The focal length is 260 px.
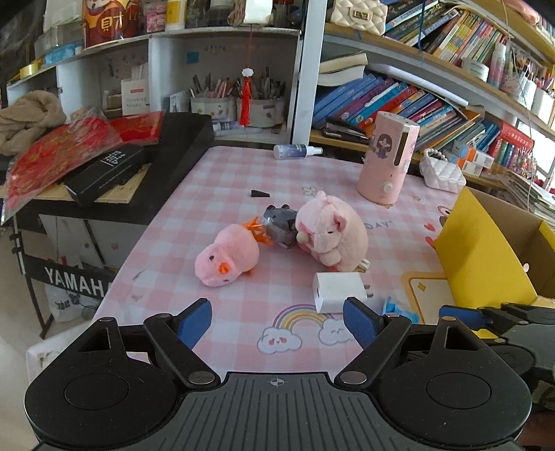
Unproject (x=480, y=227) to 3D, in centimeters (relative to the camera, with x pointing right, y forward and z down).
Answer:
(26.3, 26.2, -1.6)

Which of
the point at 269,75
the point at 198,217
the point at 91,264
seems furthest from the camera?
the point at 91,264

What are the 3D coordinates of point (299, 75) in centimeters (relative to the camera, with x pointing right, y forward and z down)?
(4.7, 49.3, -36.5)

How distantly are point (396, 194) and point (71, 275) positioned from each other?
101.7cm

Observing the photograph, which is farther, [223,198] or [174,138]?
[174,138]

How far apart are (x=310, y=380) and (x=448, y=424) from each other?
37mm

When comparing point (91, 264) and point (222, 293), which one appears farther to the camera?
point (91, 264)

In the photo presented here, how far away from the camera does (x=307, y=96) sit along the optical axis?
1.718 ft

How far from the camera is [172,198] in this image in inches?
16.11

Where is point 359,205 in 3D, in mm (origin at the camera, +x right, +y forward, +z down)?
(146, 452, -63)

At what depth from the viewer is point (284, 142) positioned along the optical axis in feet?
2.161

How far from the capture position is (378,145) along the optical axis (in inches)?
16.16

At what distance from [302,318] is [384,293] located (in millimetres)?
113

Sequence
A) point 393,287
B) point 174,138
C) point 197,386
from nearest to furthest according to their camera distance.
point 197,386 → point 393,287 → point 174,138

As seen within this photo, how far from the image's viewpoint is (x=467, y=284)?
0.891 feet

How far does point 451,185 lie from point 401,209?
0.235 meters

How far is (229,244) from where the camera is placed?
27.0cm

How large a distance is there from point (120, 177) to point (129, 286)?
24.2cm

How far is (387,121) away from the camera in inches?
14.93

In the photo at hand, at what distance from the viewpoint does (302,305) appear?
10.86 inches

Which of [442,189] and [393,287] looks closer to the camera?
[393,287]

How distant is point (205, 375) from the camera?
0.061 metres

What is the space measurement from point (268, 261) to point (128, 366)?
26.6 cm
